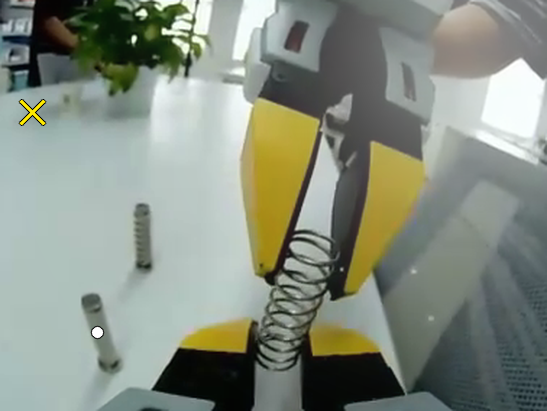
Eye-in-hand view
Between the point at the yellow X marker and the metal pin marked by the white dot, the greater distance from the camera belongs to the point at the yellow X marker.
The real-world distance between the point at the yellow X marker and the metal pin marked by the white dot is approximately 31.5 inches.
